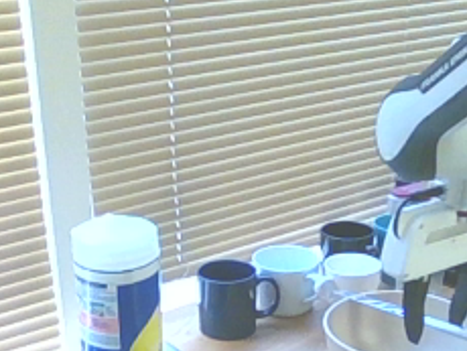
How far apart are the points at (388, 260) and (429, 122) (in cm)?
21.2
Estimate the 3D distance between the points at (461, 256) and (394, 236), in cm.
10.7
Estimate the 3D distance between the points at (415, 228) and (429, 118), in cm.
18.0
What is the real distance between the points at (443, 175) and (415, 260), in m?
0.136
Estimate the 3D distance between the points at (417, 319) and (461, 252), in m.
0.090
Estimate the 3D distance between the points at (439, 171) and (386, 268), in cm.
15.5
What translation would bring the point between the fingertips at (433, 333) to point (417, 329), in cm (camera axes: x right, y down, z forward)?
-3.4, -0.8, -4.1
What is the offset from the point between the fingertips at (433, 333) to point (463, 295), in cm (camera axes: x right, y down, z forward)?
3.6, -4.7, -0.2
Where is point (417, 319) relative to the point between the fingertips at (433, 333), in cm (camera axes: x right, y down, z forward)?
-3.6, -2.0, -4.8
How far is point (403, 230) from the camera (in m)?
0.840
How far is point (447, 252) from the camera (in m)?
0.881
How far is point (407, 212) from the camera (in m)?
0.840
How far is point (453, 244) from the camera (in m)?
0.881
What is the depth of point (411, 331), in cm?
92.3
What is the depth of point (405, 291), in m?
0.905
